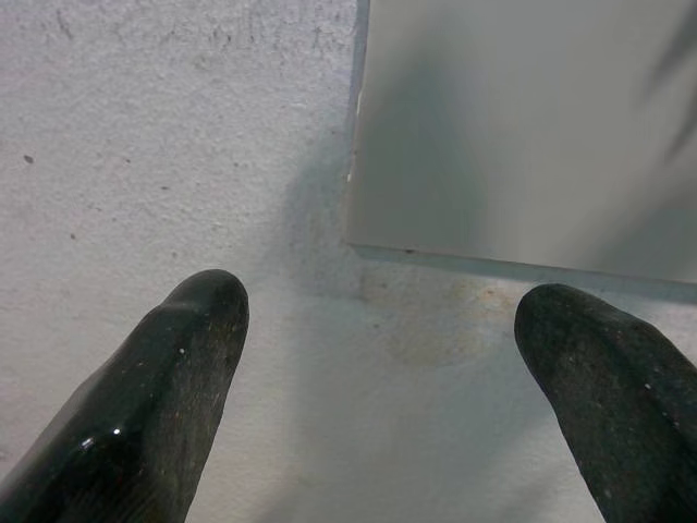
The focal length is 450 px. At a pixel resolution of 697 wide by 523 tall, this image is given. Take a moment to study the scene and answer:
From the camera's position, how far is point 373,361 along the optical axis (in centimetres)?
18.8

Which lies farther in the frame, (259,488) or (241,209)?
(259,488)

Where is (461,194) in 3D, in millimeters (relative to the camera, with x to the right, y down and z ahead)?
(36, -22, 151)

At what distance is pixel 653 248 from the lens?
6.05 inches

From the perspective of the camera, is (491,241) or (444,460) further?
(444,460)

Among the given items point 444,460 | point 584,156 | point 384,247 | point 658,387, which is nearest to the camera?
point 658,387

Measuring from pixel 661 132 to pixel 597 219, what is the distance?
32 millimetres

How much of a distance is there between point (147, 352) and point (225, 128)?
10.3 centimetres

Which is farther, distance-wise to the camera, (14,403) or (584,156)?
(14,403)

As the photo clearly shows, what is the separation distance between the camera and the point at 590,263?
0.518 ft

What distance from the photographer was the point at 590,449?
76mm

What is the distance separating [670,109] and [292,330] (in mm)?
153

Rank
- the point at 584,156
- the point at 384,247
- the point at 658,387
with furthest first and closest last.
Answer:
the point at 384,247 → the point at 584,156 → the point at 658,387

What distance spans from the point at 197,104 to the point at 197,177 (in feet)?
0.083

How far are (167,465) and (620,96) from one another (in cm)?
15.1

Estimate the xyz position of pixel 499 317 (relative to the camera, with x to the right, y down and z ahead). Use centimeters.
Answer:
(5.7, 2.4, 17.4)

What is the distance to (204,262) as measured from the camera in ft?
0.566

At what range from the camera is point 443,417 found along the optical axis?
0.654 feet

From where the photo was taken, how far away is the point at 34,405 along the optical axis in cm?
21.7

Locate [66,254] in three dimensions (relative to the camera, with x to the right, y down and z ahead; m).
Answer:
(-0.118, -0.001, 0.176)

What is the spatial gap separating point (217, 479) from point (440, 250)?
0.576 feet

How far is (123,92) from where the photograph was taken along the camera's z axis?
0.479ft

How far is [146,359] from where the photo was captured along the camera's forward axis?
0.063 metres
